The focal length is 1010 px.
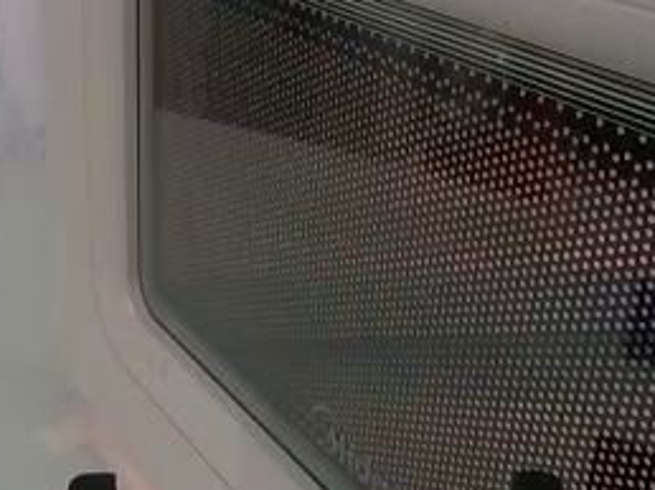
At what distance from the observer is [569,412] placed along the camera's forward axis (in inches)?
7.60

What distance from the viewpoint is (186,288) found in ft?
0.99

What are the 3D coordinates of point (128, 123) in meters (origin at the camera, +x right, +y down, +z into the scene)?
(-0.061, -0.037, 0.302)

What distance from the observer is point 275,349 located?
270mm

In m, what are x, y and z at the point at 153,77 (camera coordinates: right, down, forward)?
(-0.050, -0.048, 0.285)

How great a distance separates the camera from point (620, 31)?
0.16 meters

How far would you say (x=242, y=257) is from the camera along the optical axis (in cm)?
27.2

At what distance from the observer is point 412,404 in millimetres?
227

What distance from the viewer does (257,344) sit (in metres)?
0.28

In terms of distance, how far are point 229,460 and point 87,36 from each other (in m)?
0.14

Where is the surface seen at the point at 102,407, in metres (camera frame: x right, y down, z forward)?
(-0.083, 0.060, 0.372)

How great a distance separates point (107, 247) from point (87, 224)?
0.047 feet

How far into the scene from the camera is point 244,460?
0.958 feet

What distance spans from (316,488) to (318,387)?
0.03 m

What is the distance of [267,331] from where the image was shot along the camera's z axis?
27.0 cm
